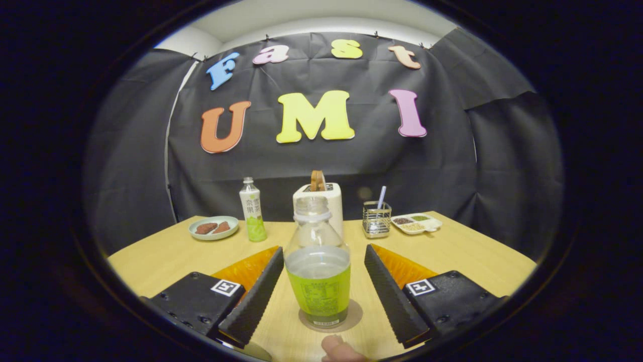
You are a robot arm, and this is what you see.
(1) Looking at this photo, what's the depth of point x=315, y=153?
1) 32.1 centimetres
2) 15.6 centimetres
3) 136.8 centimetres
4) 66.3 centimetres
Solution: 4) 66.3 centimetres
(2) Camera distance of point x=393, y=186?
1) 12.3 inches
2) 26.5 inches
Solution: 2) 26.5 inches
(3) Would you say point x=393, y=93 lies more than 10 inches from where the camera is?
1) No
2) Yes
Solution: 2) Yes
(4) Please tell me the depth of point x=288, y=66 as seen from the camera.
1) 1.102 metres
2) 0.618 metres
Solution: 2) 0.618 metres
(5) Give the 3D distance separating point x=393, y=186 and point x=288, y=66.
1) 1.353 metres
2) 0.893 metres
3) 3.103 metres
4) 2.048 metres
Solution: 2) 0.893 metres
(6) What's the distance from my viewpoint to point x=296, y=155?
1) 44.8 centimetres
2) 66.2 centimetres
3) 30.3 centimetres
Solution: 2) 66.2 centimetres
